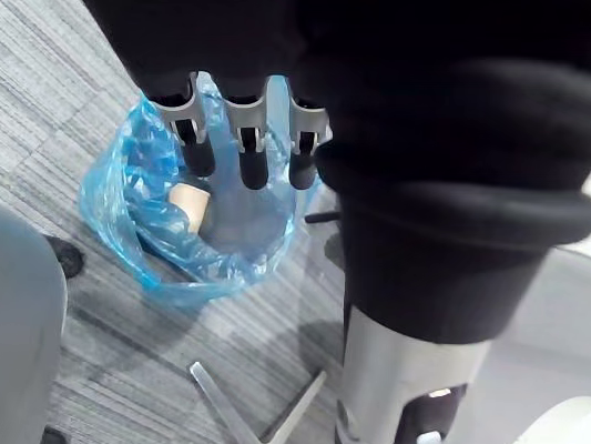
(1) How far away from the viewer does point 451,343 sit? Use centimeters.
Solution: approximately 7.0 cm
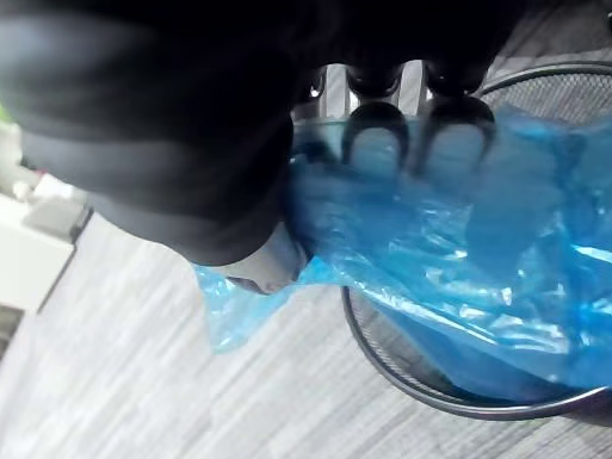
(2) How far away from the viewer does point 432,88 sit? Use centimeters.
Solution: approximately 11.7 cm
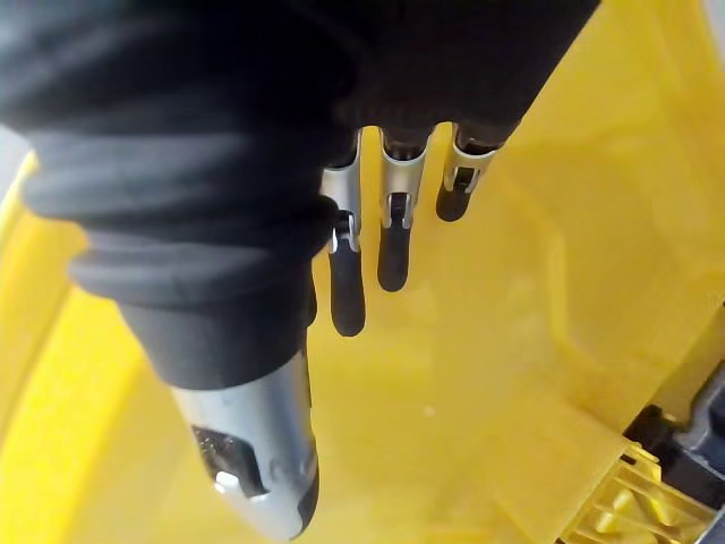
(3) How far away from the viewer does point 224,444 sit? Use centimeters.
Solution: approximately 6.1 cm
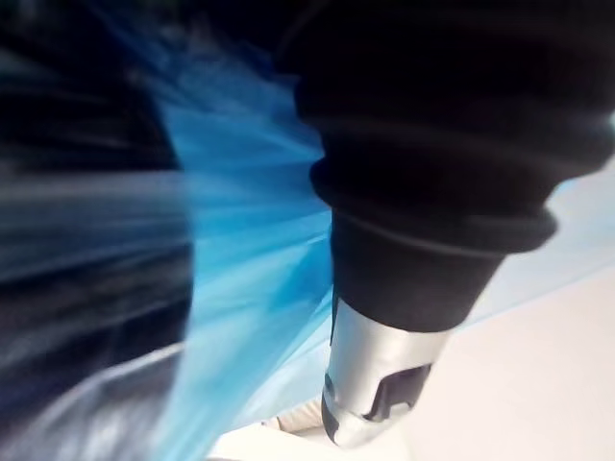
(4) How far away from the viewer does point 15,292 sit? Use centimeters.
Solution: approximately 11.0 cm
